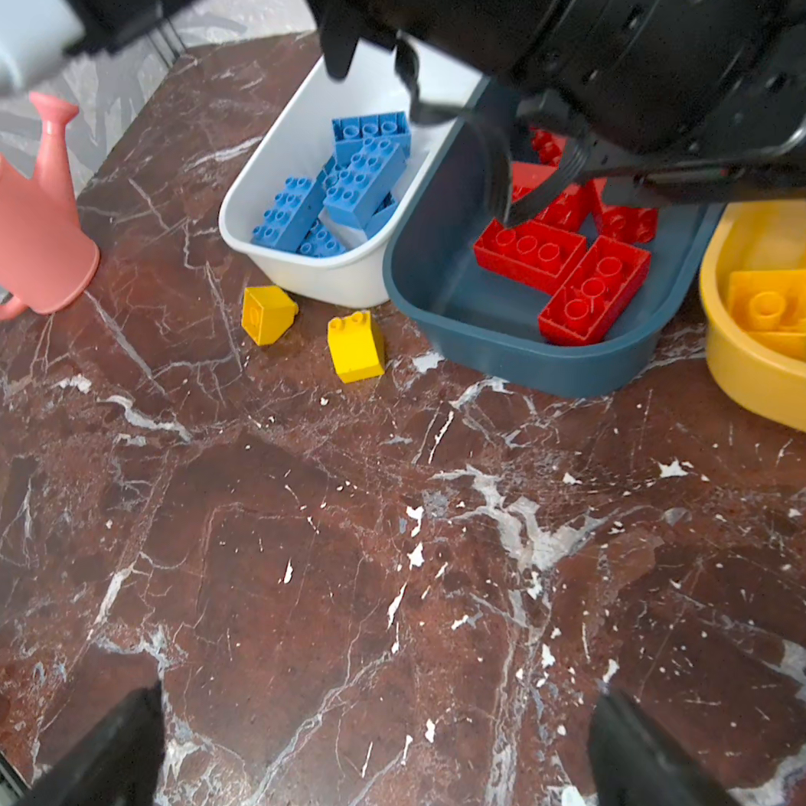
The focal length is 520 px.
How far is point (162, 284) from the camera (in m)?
0.502
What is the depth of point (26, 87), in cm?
10.6
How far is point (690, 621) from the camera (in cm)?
23.8
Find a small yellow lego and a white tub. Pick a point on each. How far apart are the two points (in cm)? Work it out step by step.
Small yellow lego: at (354, 336), depth ≈ 34.8 cm
White tub: at (344, 279), depth ≈ 34.9 cm
Gap across the image ≈ 3.7 cm
Depth gap = 34.9 - 34.8 = 0.1 cm
Distance = √(gap across the image² + depth gap²) = √(3.7² + 0.1²) = 3.7 cm
